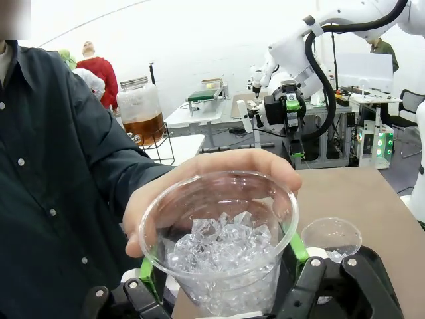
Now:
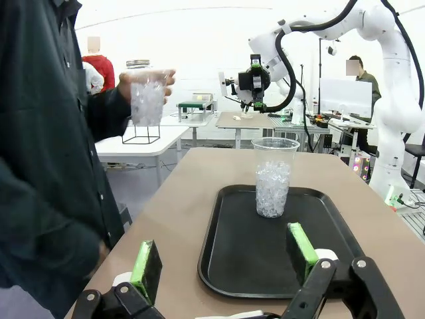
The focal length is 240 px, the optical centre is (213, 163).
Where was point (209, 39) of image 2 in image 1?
[209, 19]
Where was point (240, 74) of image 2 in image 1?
[266, 104]
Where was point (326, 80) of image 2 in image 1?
[342, 54]
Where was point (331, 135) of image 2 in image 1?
[353, 113]
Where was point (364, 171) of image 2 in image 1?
[389, 145]
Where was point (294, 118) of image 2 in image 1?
[313, 98]
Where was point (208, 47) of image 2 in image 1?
[210, 28]
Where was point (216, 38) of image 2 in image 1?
[216, 18]
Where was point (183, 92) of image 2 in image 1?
[190, 78]
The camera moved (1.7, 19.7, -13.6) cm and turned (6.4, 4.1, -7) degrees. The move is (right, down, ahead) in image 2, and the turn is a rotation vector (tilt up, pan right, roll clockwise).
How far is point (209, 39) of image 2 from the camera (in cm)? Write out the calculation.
Same point in image 1: (209, 19)
Lens distortion: too large to triangulate
Depth by eye ≈ 344.3 cm
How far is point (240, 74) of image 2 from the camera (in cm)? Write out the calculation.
Same point in image 1: (266, 104)
Lens distortion: too large to triangulate
Depth by eye ≈ 65.6 cm
